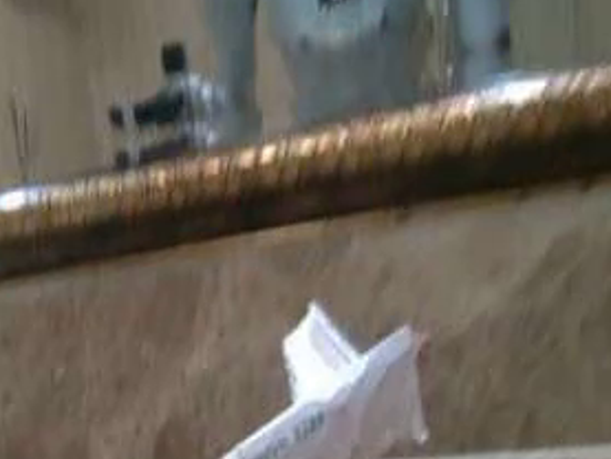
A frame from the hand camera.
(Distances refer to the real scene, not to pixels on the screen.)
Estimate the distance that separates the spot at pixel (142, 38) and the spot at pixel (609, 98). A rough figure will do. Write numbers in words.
Two hundred fifty-six centimetres

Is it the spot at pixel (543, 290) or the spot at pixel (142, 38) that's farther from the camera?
The spot at pixel (142, 38)

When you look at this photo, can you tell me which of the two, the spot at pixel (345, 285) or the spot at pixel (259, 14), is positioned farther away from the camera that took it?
The spot at pixel (259, 14)

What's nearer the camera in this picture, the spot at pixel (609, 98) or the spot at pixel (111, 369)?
The spot at pixel (609, 98)

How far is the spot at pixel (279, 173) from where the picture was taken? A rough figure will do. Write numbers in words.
Forty-eight centimetres

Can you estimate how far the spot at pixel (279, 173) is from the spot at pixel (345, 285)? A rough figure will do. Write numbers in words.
Seven centimetres

